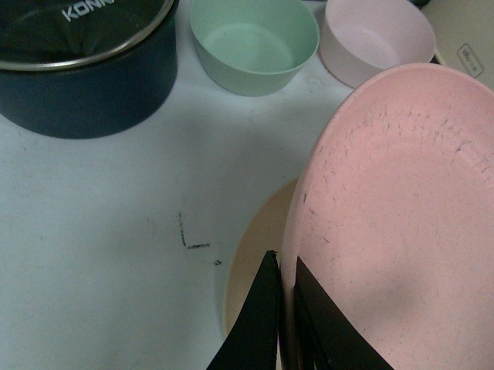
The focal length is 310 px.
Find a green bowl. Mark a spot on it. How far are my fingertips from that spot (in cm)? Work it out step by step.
Where the fingertips would meet: pixel (274, 254), depth ≈ 10.2 cm
Green bowl: pixel (255, 42), depth ≈ 32.1 cm
Ahead = object depth − fingertip depth = 32.1 − 10.2 = 21.9 cm
Right of the fingertips ≈ 0.0 cm
Down from the fingertips ≈ -17.5 cm
Straight-line distance = √(ahead² + right² + down²) = √(21.9² + 0.0² + (-17.5)²) = 28.0 cm
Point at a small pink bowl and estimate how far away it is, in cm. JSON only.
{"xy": [374, 34], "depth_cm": 35.4}
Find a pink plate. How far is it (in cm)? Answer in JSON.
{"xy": [401, 200], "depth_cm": 15.1}
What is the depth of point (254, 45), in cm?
32.0
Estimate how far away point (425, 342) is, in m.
0.14
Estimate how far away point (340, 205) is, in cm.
13.3
